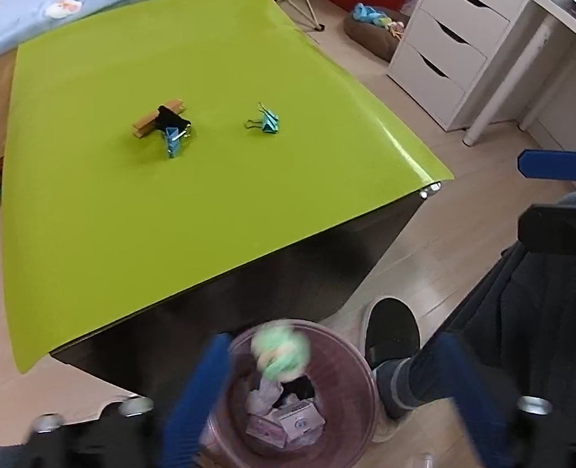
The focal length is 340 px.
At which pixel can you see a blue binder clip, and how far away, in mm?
(268, 121), 330 mm

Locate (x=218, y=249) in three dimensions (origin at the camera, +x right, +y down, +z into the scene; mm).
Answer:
(-54, 11, 260)

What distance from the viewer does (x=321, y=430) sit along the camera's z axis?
1.620ft

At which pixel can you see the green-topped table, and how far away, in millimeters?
(164, 220), 266 millimeters

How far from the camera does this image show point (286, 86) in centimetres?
39.2

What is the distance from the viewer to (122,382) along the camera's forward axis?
0.33 metres

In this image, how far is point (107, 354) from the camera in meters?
0.25

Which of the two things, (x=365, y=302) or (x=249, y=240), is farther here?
(x=365, y=302)

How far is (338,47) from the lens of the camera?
1256 mm

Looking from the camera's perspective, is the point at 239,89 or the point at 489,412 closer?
the point at 489,412

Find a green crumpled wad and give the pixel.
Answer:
(281, 352)

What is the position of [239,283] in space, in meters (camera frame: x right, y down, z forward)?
(-0.040, 0.041, 0.280)

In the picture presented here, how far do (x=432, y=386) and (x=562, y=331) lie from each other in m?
0.23

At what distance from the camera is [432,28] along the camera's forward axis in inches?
36.19

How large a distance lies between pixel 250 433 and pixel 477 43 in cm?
115.0

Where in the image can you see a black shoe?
[389,329]

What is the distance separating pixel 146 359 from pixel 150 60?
0.37m

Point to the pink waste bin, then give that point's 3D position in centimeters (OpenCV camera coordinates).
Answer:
(359,436), at (8.4, 25.7, 37.2)

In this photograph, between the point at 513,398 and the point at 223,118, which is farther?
the point at 223,118

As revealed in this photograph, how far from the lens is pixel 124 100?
1.117 ft

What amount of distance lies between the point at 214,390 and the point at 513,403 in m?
0.09

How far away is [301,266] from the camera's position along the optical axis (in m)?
0.33
